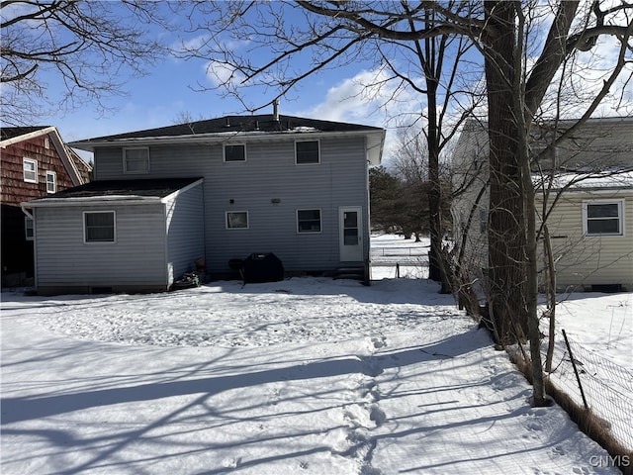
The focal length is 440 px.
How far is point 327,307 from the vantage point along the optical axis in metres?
10.1

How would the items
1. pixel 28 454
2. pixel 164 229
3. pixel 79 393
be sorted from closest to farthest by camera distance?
pixel 28 454 → pixel 79 393 → pixel 164 229

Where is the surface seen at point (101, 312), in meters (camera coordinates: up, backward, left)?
(-1.72, -10.17, 4.95)

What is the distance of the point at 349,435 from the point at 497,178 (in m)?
4.34

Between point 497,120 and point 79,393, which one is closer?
point 79,393

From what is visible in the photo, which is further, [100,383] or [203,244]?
[203,244]

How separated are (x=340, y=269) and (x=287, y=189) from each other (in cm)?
354

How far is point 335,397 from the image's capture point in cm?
464

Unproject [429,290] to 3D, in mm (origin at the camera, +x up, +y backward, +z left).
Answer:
(-1588, -13258, -3398)

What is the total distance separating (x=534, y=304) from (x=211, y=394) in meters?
3.47

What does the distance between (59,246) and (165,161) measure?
480cm

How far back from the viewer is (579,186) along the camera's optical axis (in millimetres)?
13109

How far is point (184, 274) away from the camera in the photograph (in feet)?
47.1

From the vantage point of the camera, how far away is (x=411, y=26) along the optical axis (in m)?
9.00

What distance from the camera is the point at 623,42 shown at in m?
4.82

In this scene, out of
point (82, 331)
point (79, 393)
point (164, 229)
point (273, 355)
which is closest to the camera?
point (79, 393)

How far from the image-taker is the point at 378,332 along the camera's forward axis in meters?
7.63

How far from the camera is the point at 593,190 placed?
13391 millimetres

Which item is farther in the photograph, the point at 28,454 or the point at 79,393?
the point at 79,393

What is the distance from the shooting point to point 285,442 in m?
3.66

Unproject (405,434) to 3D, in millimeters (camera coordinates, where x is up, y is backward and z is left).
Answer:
(-1706, -3820, -765)

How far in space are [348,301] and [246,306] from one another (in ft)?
8.30

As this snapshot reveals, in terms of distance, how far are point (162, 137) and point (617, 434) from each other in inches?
623
